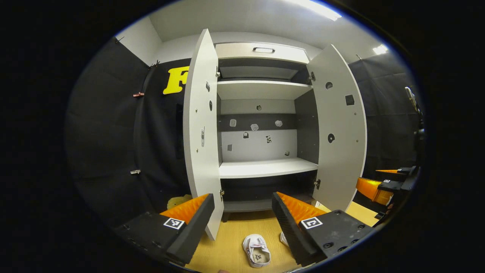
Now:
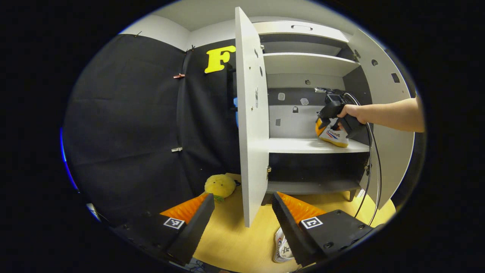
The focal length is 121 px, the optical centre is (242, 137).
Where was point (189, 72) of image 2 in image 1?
[148, 91]
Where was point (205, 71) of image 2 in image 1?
[163, 92]
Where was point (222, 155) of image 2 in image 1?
[178, 178]
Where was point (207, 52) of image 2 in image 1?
[169, 70]
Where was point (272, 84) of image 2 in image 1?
[225, 110]
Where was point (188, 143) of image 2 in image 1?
[145, 165]
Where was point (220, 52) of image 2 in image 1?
[181, 72]
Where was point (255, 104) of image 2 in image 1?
[199, 143]
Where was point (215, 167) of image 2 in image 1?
[173, 189]
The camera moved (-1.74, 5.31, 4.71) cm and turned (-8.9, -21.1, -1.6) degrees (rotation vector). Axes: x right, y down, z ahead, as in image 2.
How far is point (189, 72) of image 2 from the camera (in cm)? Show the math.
In image 1: (148, 91)
Lens distortion: too large to triangulate
Estimated depth ≈ 87.9 cm
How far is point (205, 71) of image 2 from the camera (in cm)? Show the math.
In image 1: (163, 92)
Lens distortion: too large to triangulate
Estimated depth ≈ 84.0 cm
